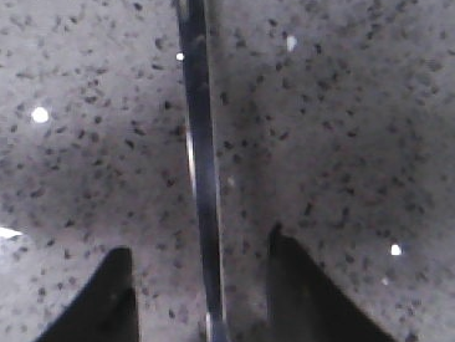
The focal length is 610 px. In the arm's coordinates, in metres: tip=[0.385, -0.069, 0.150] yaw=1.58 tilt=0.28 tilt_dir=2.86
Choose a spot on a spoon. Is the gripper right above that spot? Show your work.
Spoon: pixel (199, 149)
Where the gripper would land: (194, 235)
Gap right in the image ≈ 0.002 m
Gap up in the image ≈ 0.022 m
Image right, in the arm's axes = (cos(yaw), sin(yaw)) = (cos(1.58), sin(1.58)) = (-0.009, 1.000)
Image up, in the arm's axes = (-sin(yaw), cos(yaw)) = (-1.000, -0.009)
Move = gap right * image right + gap up * image up = 0.002 * (-0.009, 1.000) + 0.022 * (-1.000, -0.009) = (-0.022, 0.002) m
Target = tip + move = (0.385, -0.069) + (-0.022, 0.002) = (0.363, -0.067) m
Distance to move = sqrt((-0.022)^2 + 0.002^2) = 0.022 m
Lined up (within 0.02 m)? 0.022 >= 0.02, so no
